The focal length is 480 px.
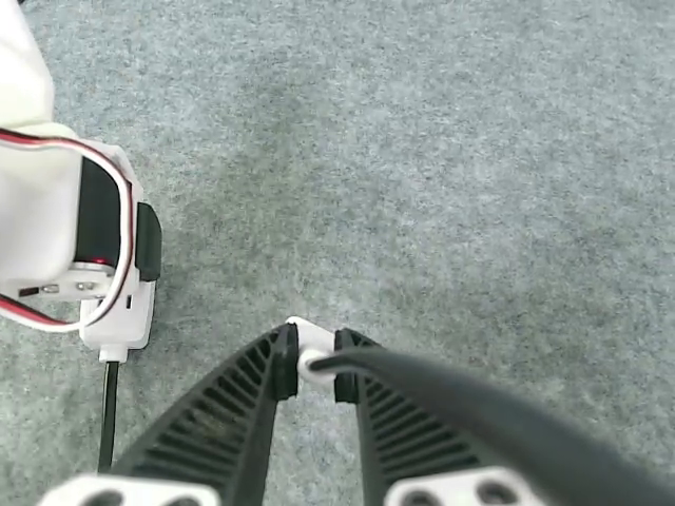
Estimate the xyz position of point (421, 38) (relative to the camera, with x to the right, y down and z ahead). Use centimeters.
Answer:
(5.6, -13.3, 30.3)

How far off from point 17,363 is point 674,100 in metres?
0.382

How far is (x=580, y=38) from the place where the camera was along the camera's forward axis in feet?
0.957

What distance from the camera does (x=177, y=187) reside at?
273 mm

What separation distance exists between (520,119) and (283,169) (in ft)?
0.454

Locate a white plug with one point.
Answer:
(305, 363)

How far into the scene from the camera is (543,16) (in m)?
0.300

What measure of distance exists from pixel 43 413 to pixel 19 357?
33 millimetres

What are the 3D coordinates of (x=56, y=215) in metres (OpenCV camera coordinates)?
(-0.084, -0.010, 0.145)

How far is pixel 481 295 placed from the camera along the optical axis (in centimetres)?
23.8

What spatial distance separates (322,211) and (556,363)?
137mm

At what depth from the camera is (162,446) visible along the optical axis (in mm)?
85

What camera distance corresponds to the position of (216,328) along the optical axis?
9.48 inches

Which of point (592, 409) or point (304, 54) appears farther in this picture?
point (304, 54)

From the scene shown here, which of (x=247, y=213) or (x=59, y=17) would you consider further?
(x=59, y=17)

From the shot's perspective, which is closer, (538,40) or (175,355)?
(175,355)

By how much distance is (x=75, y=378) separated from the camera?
0.239 meters

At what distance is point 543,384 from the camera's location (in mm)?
221
